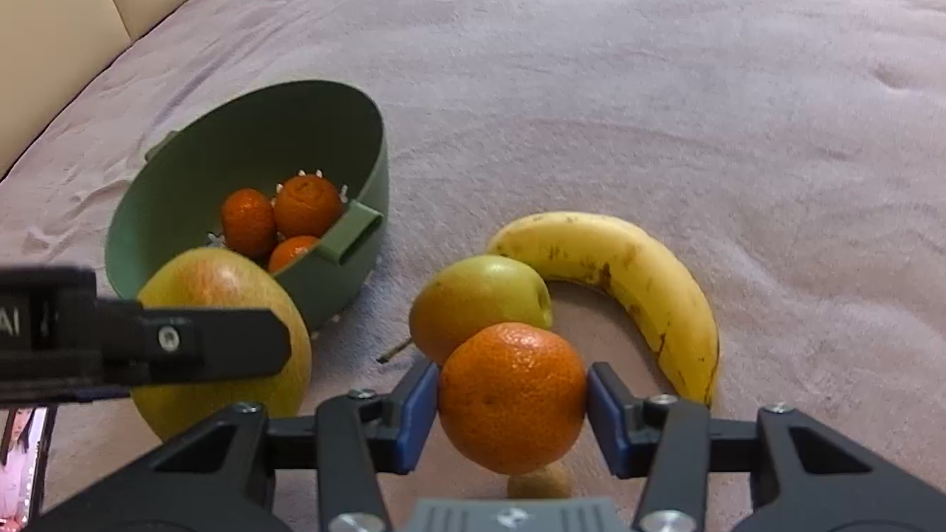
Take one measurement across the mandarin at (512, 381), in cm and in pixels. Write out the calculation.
Physical size ≈ 4.1 cm
Edge pixels: (512, 322), (512, 476)
Size in pixels = 476 − 322 = 154 px
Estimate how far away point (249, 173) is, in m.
0.37
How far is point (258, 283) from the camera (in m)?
0.15
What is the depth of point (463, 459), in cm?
23.4
